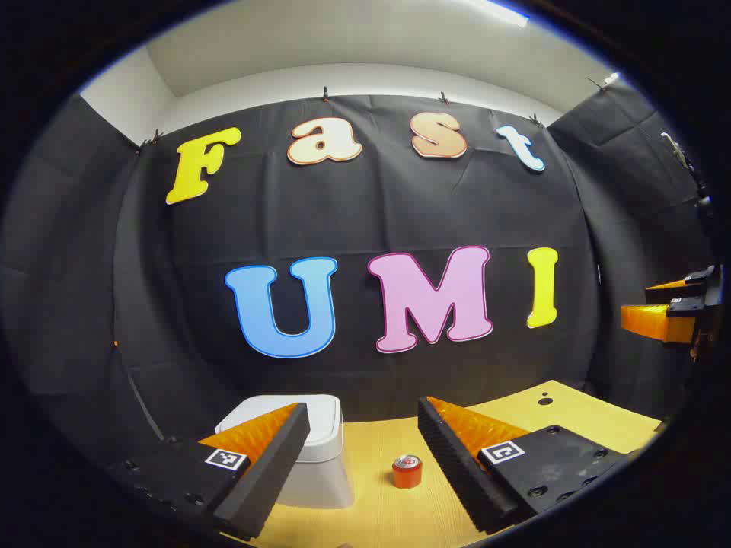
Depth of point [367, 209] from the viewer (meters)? 0.674 meters
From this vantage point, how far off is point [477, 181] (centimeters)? 68.7 centimeters
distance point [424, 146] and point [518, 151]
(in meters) 0.406 meters
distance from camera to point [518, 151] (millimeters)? 700 millimeters
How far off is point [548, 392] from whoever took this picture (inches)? 24.4 inches
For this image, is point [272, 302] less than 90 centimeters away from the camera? yes
